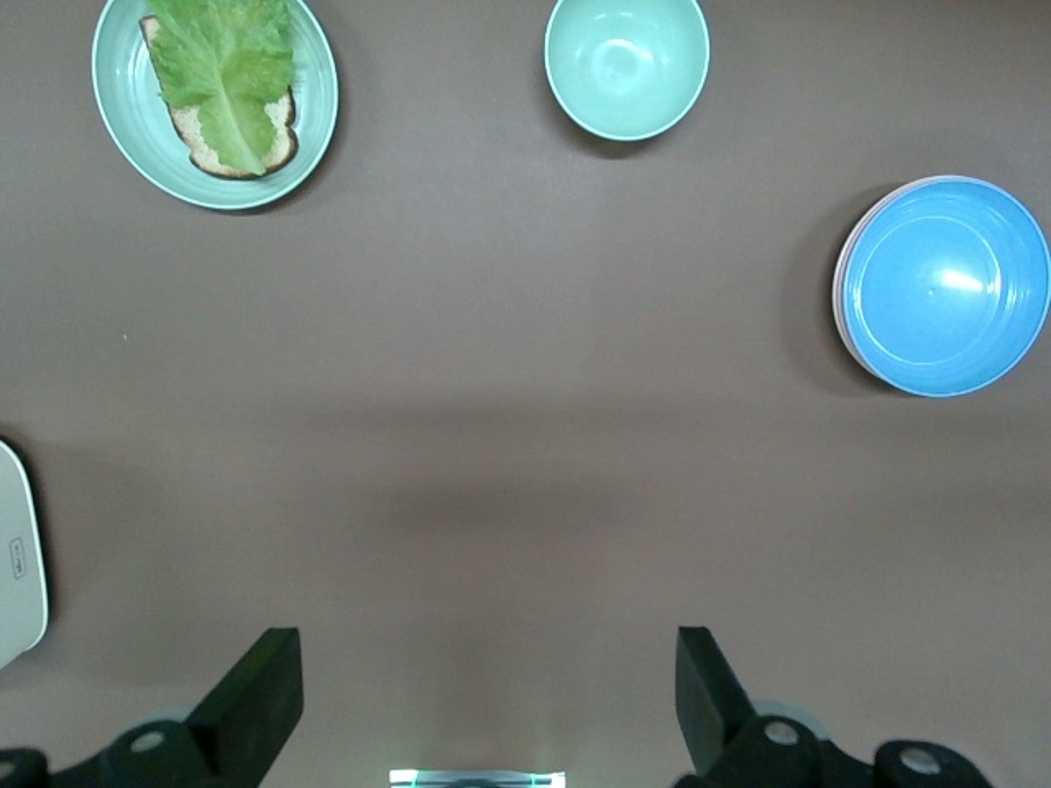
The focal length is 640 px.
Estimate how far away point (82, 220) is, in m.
0.564
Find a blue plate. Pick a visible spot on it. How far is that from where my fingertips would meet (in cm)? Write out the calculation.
Where the fingertips would meet: at (490, 641), depth ≈ 16.4 cm
Blue plate: at (946, 286), depth ≈ 60.8 cm
Forward = object depth − fingertip depth = 60.8 − 16.4 = 44.4 cm
Right of the fingertips ≈ 41.1 cm
Down from the fingertips ≈ -17.3 cm
Distance = √(forward² + right² + down²) = √(44.4² + 41.1² + (-17.3)²) = 62.9 cm
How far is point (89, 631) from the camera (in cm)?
64.6
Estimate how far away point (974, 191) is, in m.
0.582
